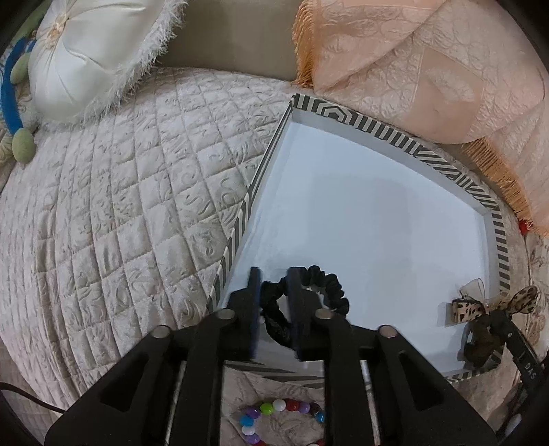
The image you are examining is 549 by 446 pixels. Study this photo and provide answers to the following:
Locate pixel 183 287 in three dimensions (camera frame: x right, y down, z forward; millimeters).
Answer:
(-64, 46, 141)

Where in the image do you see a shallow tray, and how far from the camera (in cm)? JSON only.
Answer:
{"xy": [374, 129], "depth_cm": 18.7}

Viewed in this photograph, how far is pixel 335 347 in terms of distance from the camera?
6.0 centimetres

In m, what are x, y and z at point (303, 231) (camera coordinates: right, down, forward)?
(0.025, 0.005, 0.162)

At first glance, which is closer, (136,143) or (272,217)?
(272,217)

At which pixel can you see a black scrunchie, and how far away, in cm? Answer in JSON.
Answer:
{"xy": [329, 283], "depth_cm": 13.9}

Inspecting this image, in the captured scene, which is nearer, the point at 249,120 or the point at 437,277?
the point at 437,277

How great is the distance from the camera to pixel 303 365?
0.12m

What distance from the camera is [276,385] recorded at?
0.388 ft

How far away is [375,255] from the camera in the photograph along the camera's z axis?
0.527 feet

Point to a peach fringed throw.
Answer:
(429, 69)

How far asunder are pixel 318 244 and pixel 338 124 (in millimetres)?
130

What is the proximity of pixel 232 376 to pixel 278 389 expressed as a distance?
3.4 cm

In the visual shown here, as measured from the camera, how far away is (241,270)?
0.15 metres

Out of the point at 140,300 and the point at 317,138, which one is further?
the point at 317,138

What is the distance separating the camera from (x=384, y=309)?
0.14 metres

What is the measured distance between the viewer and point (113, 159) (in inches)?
7.01

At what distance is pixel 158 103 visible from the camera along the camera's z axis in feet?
0.71

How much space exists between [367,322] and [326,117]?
0.641 feet

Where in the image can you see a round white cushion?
(89, 55)

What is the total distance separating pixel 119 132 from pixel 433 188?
391mm

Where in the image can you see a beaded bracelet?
[275,417]
